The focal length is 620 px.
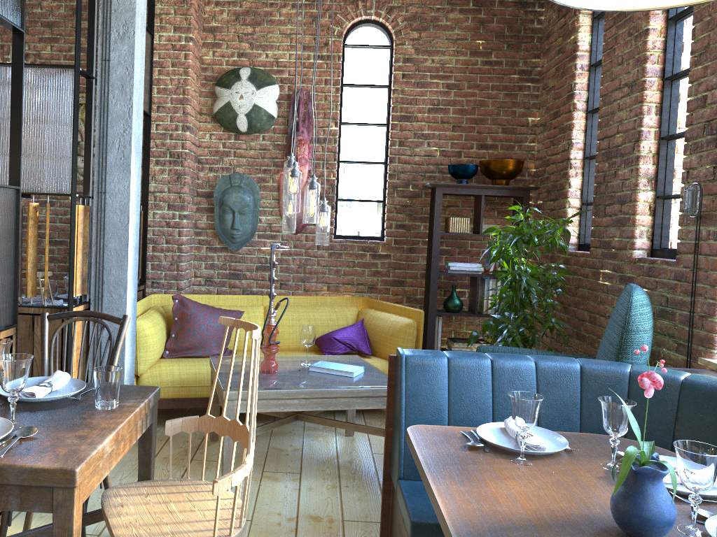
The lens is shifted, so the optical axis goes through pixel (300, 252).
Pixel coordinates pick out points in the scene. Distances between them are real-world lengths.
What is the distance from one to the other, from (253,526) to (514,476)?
1.41 metres

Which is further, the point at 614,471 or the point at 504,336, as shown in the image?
the point at 504,336

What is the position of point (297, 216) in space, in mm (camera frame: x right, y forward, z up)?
(-22, 4898, 288)

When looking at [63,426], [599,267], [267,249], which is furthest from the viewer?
[599,267]

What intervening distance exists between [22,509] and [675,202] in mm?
3213

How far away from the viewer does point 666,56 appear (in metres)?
3.24

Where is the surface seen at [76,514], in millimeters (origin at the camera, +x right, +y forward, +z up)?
(-522, 1447, -616)

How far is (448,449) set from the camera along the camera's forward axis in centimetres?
183

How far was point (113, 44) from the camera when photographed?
3.43 metres

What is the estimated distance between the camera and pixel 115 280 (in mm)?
3489

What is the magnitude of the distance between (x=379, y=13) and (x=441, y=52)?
0.57 meters

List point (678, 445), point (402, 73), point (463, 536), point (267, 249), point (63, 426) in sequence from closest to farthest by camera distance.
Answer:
point (463, 536), point (678, 445), point (63, 426), point (267, 249), point (402, 73)

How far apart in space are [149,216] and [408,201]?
2020 mm

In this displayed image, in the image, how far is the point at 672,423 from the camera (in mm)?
2201

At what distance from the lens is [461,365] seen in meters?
2.41

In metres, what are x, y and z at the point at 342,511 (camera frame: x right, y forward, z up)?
(0.20, 2.85, -1.20)

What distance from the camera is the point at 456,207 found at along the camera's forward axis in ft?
16.1

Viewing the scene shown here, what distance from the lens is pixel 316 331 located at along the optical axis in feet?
15.2

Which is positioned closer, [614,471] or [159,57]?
[614,471]

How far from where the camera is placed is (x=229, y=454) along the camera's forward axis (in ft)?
9.85

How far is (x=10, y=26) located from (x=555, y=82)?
364cm

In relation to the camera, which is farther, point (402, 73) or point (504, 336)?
point (402, 73)

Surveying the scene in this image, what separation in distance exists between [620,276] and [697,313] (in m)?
0.71
